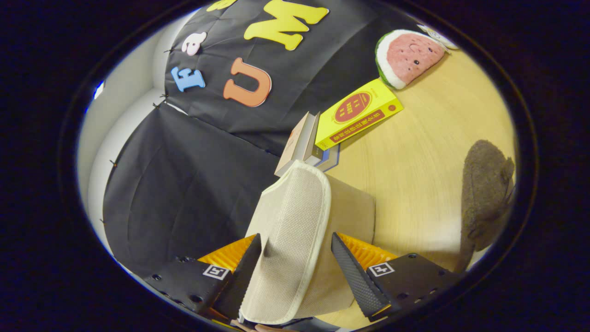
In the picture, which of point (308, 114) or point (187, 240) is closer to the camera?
point (308, 114)

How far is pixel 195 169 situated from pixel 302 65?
102.6cm

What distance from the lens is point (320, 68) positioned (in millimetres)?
527

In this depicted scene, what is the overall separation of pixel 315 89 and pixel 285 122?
0.313 metres

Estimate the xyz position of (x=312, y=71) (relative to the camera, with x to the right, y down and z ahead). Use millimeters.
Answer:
(60, -522, 552)

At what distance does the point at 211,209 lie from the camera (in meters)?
0.872

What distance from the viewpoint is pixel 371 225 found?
19.8 centimetres

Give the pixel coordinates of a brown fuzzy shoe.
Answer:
[486,193]

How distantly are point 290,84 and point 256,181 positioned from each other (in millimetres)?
748

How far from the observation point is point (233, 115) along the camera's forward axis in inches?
35.59

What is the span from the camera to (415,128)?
0.215 metres

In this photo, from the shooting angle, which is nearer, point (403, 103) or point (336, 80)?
point (403, 103)

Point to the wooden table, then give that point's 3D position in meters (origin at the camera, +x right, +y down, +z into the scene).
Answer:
[415,174], at (0.186, 0.012, 0.184)

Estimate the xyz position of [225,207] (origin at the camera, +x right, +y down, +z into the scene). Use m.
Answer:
(-0.515, 0.314, 0.913)

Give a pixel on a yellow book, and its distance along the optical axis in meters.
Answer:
(357, 115), 0.334 meters

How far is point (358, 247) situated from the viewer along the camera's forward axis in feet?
0.334

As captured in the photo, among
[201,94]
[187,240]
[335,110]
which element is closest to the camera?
[335,110]

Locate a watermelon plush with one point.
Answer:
(408, 56)

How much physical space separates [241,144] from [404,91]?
1047mm

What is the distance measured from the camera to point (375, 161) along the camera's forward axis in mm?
288

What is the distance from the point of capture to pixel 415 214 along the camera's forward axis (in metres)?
0.151

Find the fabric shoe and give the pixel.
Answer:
(295, 231)
